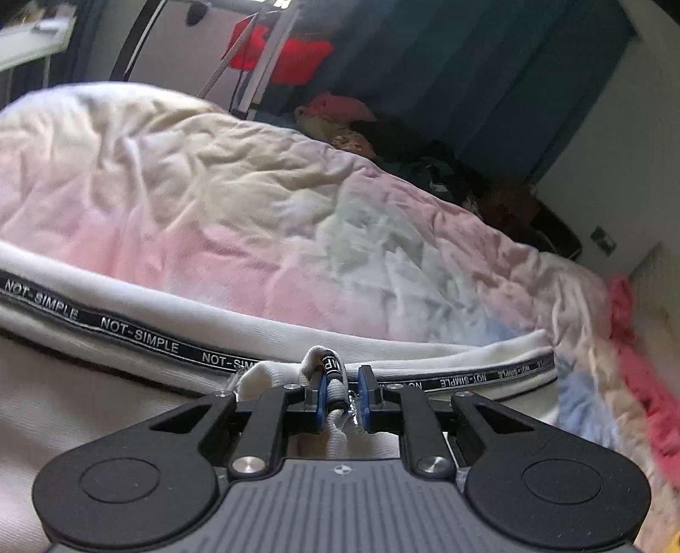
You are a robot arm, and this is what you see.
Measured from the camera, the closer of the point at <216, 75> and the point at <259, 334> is the point at <259, 334>.
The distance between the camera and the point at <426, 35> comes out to 102.9 centimeters.
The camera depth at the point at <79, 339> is 10.0 centimeters.
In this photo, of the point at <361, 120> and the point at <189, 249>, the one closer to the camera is the point at <189, 249>.
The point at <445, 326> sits 32.5 centimeters from the camera.
